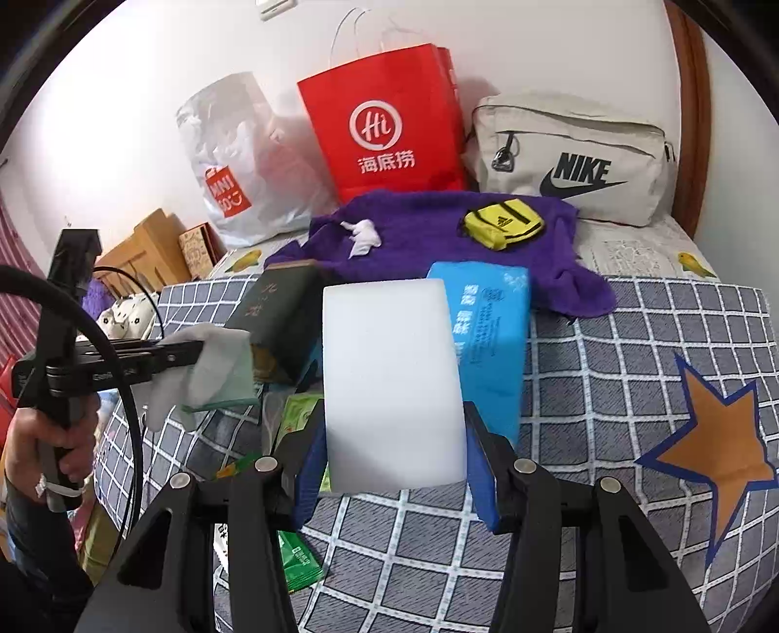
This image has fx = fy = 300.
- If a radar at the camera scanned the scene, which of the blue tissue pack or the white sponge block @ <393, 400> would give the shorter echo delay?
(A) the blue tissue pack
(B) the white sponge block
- (B) the white sponge block
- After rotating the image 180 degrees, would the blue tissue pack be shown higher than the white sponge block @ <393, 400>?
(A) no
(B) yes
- (A) no
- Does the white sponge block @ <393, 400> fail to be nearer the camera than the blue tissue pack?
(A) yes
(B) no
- (B) no
